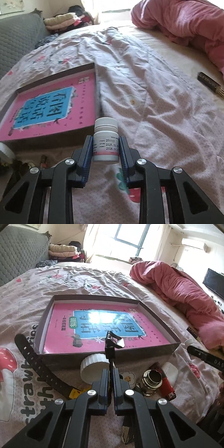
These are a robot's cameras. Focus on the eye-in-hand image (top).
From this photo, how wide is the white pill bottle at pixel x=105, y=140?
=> around 2.4 centimeters
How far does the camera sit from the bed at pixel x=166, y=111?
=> around 18.7 centimeters
